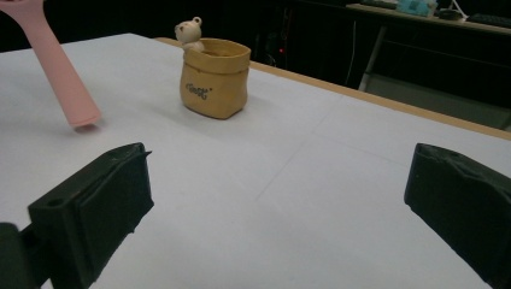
For a two-finger grasp, how wide is the small tan pouch-like cup at pixel <215, 68>? (in centimeters)
Answer:
Approximately 7.8 cm
Estimate the real-world distance between the pink hairbrush at pixel <59, 69> and the small tan pouch-like cup at pixel <215, 68>. (in centimeters)
Answer:
Approximately 14.2 cm
